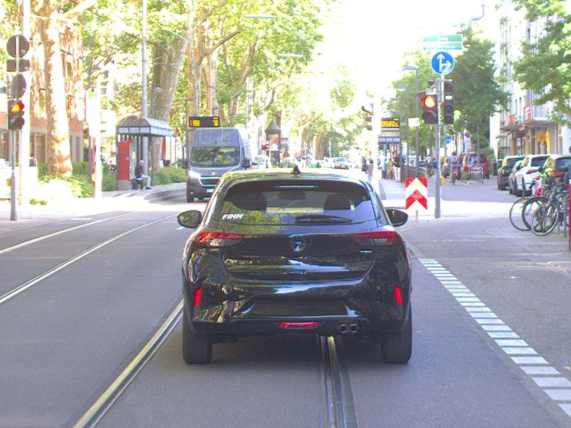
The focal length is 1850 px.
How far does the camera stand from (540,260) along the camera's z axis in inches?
1080

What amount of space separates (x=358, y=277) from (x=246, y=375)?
1.06 metres

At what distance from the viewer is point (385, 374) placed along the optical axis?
1315 centimetres

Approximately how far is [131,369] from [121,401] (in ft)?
5.34

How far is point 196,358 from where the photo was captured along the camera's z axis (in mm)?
13222

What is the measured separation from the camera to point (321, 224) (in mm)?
12973

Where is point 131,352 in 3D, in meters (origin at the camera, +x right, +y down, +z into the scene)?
(-1.21, 1.08, 14.63)

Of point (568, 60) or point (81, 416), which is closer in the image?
point (81, 416)

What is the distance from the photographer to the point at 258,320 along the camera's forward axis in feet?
42.0

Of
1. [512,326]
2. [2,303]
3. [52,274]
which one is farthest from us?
[52,274]

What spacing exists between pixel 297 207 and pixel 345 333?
99 cm

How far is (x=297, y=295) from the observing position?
42.1 ft

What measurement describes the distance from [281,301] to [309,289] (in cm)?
21

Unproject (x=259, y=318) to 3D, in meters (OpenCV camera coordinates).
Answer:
(-0.18, 0.71, 12.65)

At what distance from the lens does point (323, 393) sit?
1216 cm

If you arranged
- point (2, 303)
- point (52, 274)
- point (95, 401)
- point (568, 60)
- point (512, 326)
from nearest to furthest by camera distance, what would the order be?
point (95, 401)
point (512, 326)
point (2, 303)
point (52, 274)
point (568, 60)

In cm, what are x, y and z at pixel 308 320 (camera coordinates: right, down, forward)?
(16, 73, 1274)

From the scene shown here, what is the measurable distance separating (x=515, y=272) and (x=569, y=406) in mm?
13406

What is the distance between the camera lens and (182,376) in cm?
1311

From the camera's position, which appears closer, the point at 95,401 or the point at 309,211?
the point at 95,401

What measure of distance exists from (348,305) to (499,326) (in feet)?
15.3

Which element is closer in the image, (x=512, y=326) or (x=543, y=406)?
(x=543, y=406)

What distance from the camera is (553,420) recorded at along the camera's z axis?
10973mm
